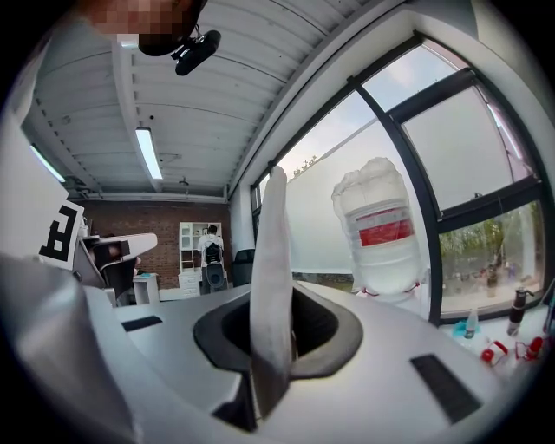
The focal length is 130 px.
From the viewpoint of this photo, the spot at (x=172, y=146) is 63.9 inches away.
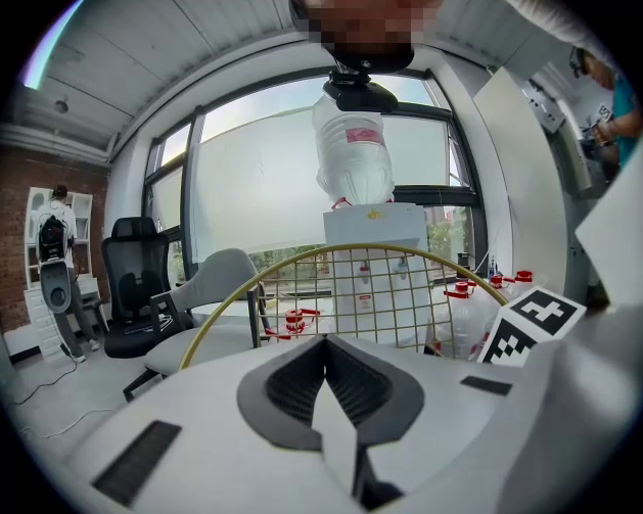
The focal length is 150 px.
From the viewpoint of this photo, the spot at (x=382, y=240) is 15.5 inches away.
